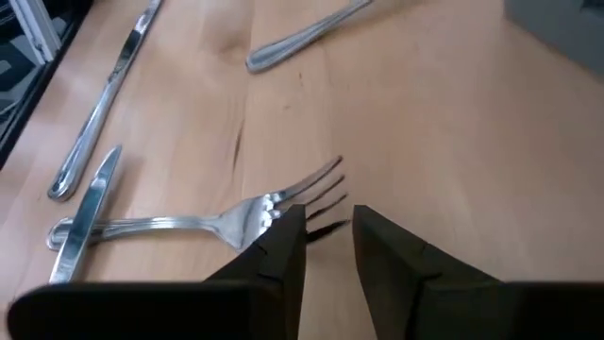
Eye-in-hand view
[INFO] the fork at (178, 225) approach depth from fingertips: 0.036 meters
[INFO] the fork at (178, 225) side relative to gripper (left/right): left
